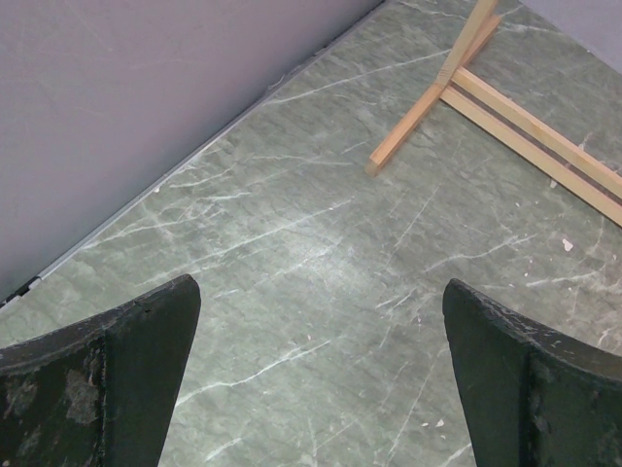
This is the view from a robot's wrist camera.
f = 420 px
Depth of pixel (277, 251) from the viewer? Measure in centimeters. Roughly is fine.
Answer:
I'd say 37 cm.
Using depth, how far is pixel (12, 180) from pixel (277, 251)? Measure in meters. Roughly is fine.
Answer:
Best guess: 0.19 m.
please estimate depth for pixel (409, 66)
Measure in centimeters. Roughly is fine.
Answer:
The depth is 47 cm.
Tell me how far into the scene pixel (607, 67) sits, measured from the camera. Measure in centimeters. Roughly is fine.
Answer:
Its depth is about 51 cm.
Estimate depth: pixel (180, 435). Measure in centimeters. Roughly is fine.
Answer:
31 cm.
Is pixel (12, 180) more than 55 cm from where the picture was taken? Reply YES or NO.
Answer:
NO.
